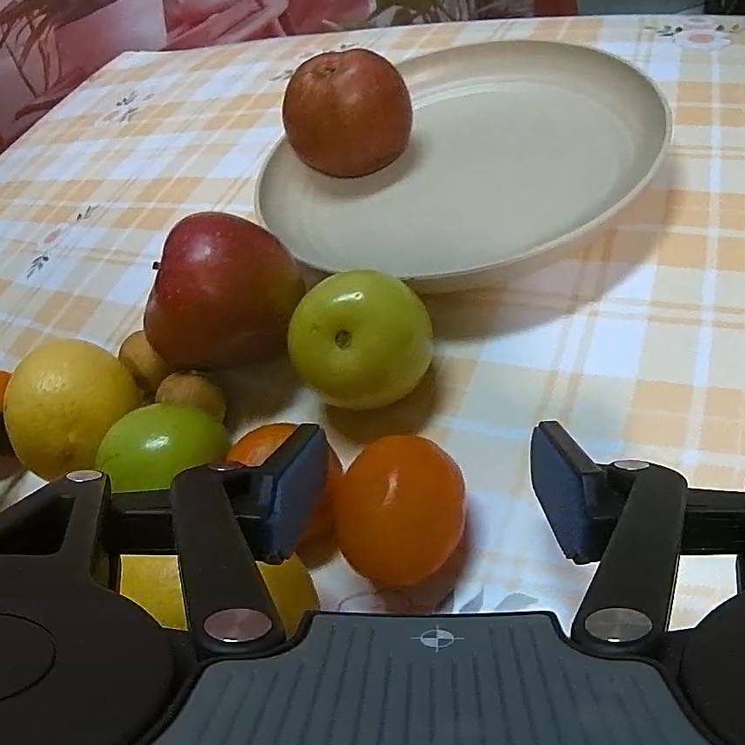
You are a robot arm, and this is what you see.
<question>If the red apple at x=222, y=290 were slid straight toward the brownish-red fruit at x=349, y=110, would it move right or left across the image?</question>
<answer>right</answer>
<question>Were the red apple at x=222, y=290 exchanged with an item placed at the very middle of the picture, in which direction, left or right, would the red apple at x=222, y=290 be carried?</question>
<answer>right</answer>
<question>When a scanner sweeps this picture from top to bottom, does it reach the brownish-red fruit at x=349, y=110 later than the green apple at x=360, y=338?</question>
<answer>no</answer>
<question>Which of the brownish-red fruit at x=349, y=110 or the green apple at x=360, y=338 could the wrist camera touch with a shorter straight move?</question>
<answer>the green apple</answer>
